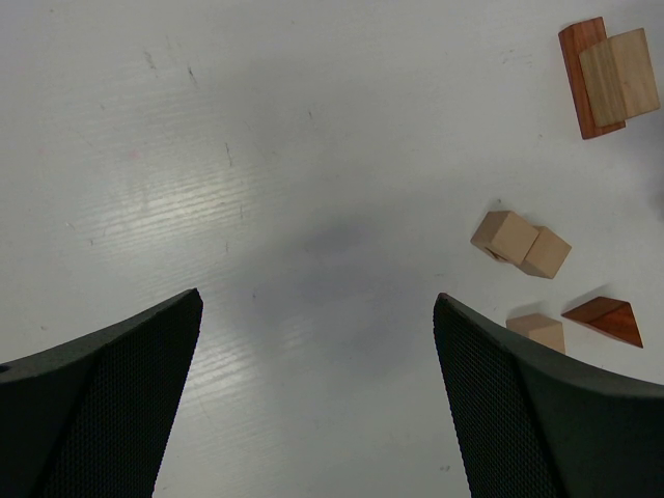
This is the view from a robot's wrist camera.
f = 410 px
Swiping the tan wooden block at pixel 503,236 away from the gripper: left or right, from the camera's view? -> right
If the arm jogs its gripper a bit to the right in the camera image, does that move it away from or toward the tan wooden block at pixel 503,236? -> toward
